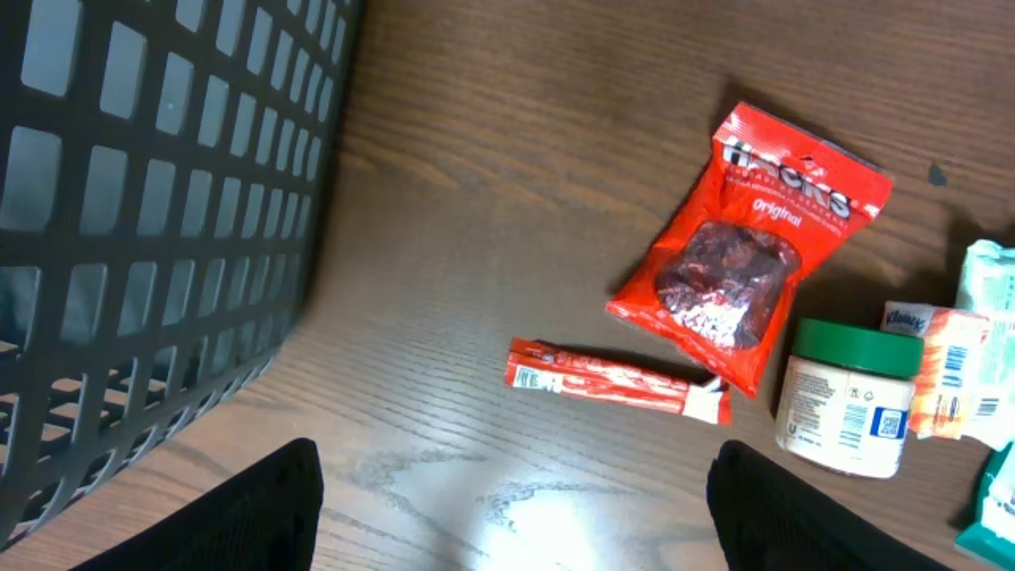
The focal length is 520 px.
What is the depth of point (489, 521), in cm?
37.1
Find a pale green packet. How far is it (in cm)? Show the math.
Position in the image: (988, 267)
Endpoints: (985, 240), (985, 443)
Size in the image = 443 − 240 = 203 px
Actual size ≈ 13.3 cm
Distance from the camera = focal length × actual size / size in the image = 520 × 13.3 / 203 = 34.1 cm
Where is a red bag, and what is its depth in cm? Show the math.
Position in the image: (787, 192)
Endpoints: (685, 350), (818, 139)
Size in the image = √((818 − 685)² + (350 − 139)²) = 249 px
Actual size ≈ 15.3 cm
Distance from the camera = focal length × actual size / size in the image = 520 × 15.3 / 249 = 32.0 cm
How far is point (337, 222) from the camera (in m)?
0.365
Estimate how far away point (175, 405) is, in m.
0.222
